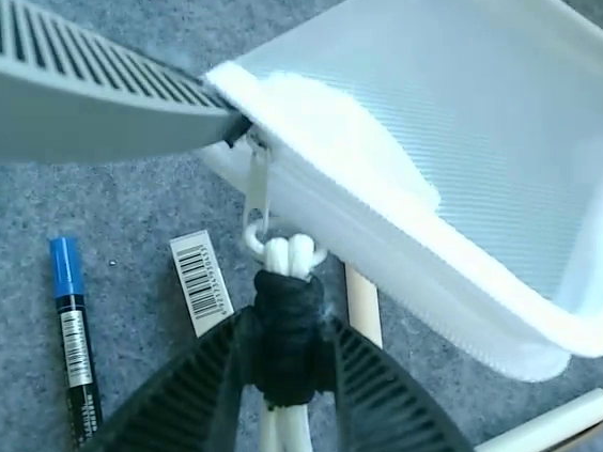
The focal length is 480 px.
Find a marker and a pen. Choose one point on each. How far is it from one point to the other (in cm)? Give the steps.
Marker: at (83, 394), depth ~ 17.2 cm
Pen: at (538, 441), depth ~ 18.3 cm
Offset in the image plane ~ 16.8 cm
Depth offset = 18.3 - 17.2 = 1.1 cm
Distance = sqrt(offset in the image plane**2 + depth offset**2) = sqrt(16.8**2 + 1.1**2) = 16.8 cm
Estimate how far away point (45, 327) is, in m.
0.188
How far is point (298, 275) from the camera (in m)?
0.117
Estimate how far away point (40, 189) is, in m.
0.209
